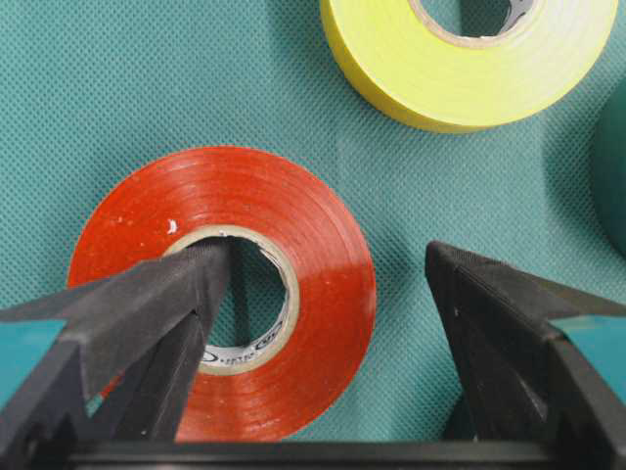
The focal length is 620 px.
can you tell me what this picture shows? a close-up of a gripper's dark fingers over a red roll of tape on a teal textured surface, with a yellow roll of tape and some dark green objects nearby.
From this vantage point, how far off is the red tape at x=313, y=264? Use inches. 6.0 inches
I want to know how far the point at x=308, y=396 is from the camera. Use inches. 6.0 inches
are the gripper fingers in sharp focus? no, they're blurry
I want to know how far the yellow tape at x=391, y=70 is from the camera. Use inches. 5.9 inches
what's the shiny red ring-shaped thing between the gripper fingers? it's a roll of red tape lying flat.
What depth would a depth sensor at the camera report for the point at x=408, y=267? Use inches. 6.8 inches
